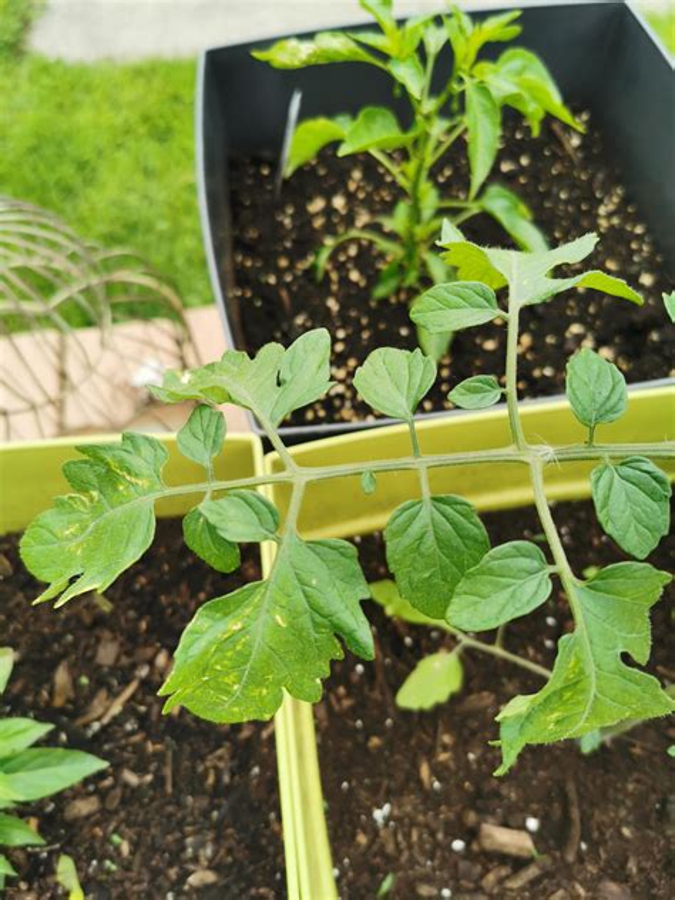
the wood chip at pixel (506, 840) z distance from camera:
56.8 centimetres
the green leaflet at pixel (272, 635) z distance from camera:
42.2 centimetres
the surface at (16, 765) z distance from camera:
55.5 centimetres
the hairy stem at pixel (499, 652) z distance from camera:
57.6 centimetres
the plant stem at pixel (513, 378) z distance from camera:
43.0 centimetres
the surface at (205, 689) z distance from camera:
42.1 centimetres
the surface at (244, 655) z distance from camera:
42.2 centimetres
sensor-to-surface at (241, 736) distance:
60.0 centimetres
